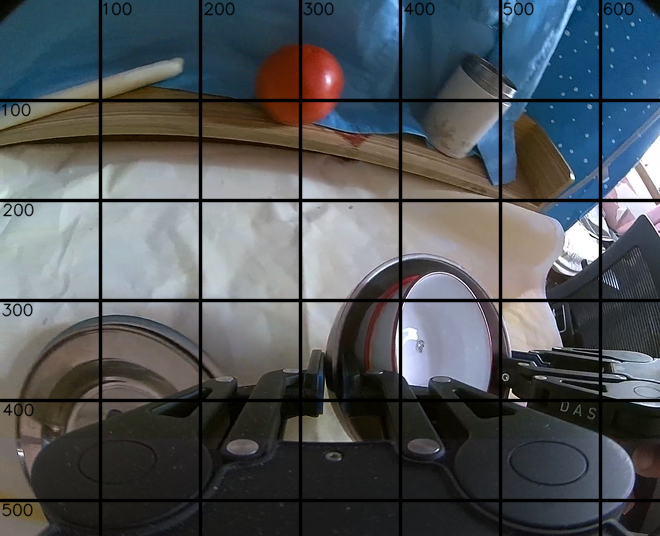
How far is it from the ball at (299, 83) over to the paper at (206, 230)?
0.138 meters.
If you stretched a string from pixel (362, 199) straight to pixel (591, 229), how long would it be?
2.008 meters.
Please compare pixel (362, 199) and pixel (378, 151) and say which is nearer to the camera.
Pixel (378, 151).
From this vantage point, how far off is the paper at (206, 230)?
0.239 meters.
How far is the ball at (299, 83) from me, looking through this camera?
0.192 meters.
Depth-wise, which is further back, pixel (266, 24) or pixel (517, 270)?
Pixel (517, 270).
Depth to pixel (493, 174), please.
0.313 meters.
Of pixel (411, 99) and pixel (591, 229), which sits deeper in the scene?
Pixel (591, 229).
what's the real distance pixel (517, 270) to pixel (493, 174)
0.131 meters.
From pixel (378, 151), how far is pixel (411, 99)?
0.090 meters.
